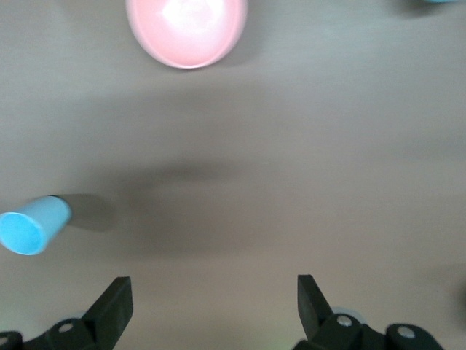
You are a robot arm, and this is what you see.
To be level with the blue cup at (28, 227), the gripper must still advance 296 mm.
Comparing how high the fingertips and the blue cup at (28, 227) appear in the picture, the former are lower.
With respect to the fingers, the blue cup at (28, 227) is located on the left.
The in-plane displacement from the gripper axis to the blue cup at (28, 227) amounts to 329 mm to the left and 60 mm down.
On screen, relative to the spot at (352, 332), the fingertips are higher.
